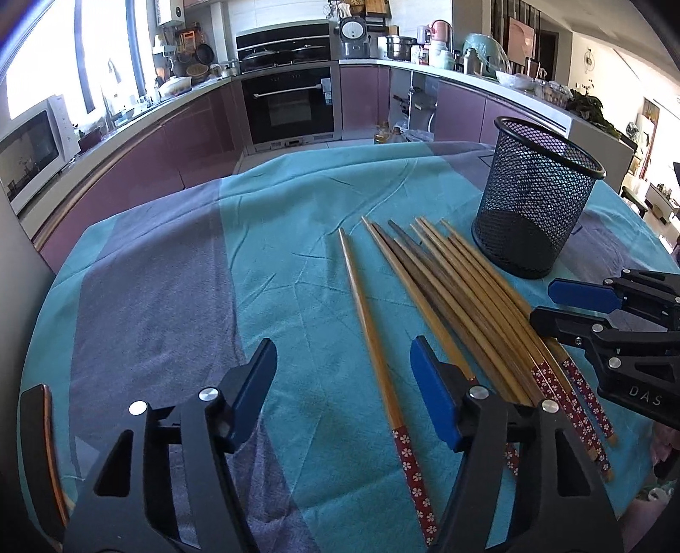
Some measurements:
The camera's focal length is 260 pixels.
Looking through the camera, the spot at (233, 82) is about 158 centimeters away.
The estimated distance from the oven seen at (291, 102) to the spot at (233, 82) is 55 centimeters.
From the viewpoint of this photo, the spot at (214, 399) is 7 centimeters away.
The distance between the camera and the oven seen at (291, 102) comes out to 185 centimeters.
